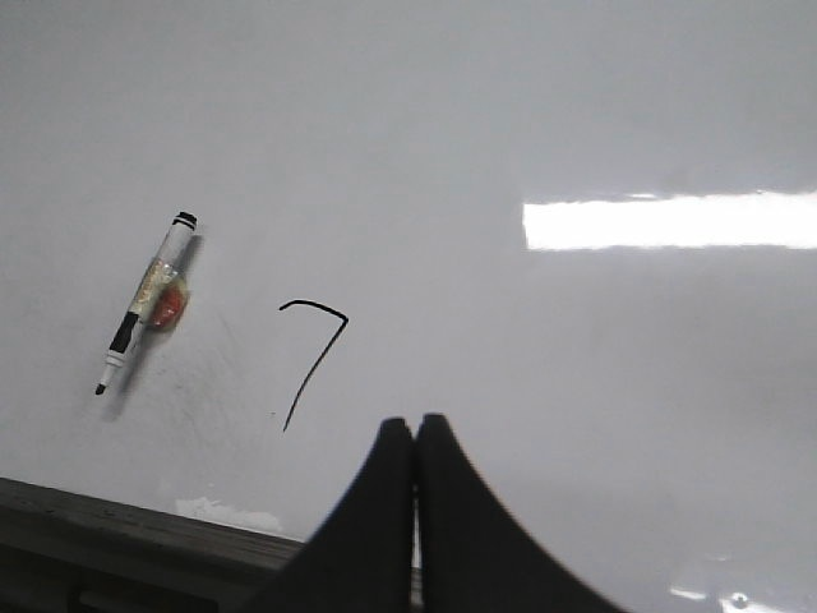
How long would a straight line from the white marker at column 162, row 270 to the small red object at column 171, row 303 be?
Approx. 2.4 centimetres.
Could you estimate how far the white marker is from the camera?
Approx. 43.9 centimetres.
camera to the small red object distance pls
Approx. 44.4 centimetres.
